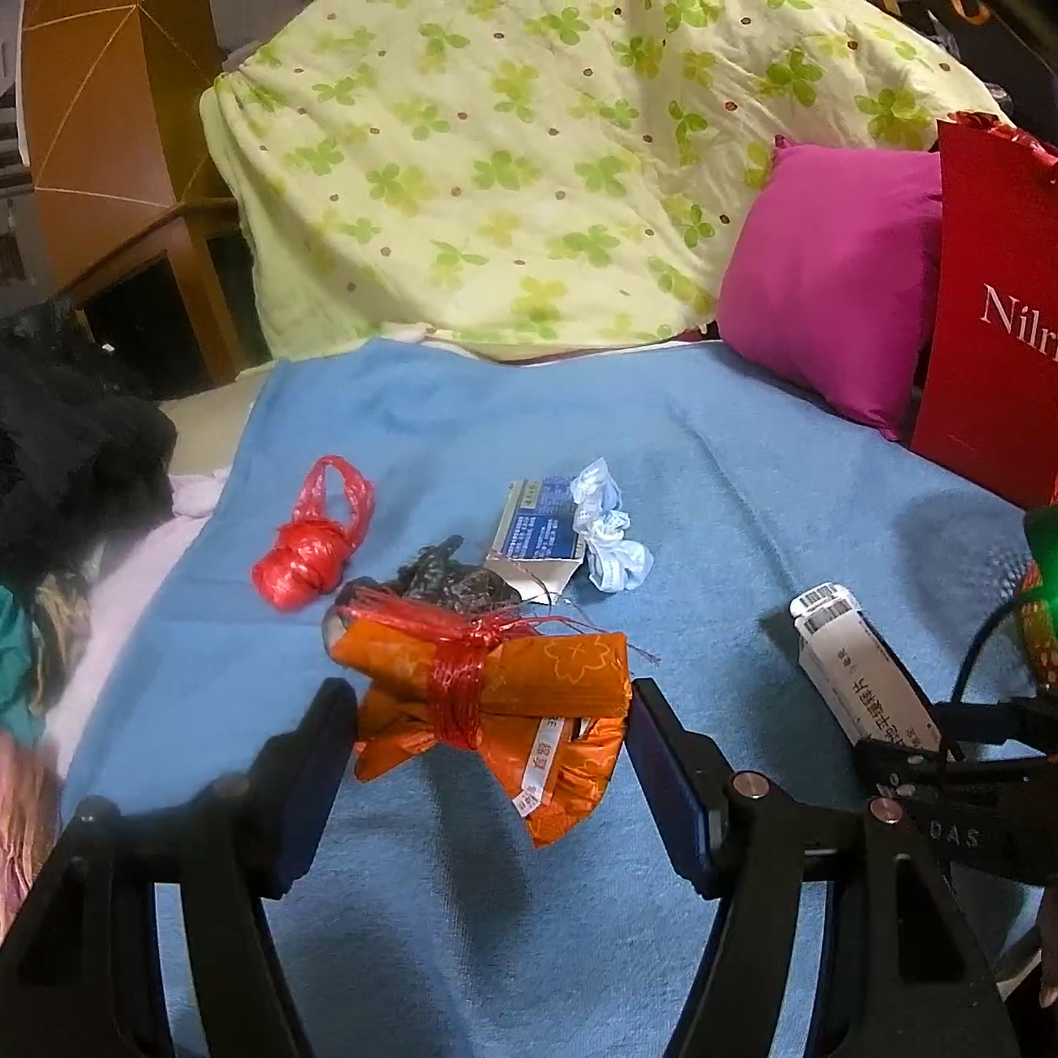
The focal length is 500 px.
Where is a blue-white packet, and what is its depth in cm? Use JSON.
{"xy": [535, 530], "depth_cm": 30.9}
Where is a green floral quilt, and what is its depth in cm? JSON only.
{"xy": [527, 163], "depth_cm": 72.7}
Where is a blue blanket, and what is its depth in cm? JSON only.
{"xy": [731, 456], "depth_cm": 38.0}
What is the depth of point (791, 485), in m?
0.338
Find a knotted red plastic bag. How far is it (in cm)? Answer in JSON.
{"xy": [312, 546], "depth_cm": 33.6}
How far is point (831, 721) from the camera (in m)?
0.194
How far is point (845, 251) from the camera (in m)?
0.336
